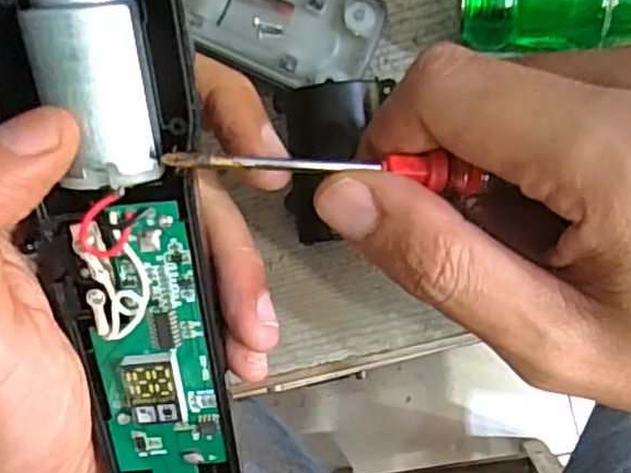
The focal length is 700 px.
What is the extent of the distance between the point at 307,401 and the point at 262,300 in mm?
928

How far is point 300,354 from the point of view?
0.215 meters

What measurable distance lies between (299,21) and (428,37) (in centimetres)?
4.0

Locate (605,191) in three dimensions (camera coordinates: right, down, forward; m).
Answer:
(0.056, -0.008, 0.135)

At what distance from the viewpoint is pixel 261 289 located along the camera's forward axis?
0.180 m

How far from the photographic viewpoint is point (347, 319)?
21.4 cm

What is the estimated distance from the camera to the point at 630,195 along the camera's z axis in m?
0.133

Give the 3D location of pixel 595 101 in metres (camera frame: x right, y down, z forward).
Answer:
(0.054, -0.025, 0.139)

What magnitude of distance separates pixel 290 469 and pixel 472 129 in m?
0.475

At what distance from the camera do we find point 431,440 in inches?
40.96

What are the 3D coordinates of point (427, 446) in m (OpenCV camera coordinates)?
(0.171, 0.324, 1.041)

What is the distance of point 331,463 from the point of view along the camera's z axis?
1067mm

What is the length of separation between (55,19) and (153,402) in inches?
3.56

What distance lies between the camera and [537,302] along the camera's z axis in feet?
0.518

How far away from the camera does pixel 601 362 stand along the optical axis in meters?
0.155

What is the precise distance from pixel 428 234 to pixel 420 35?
8.9 cm

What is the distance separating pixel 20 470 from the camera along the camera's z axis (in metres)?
0.153
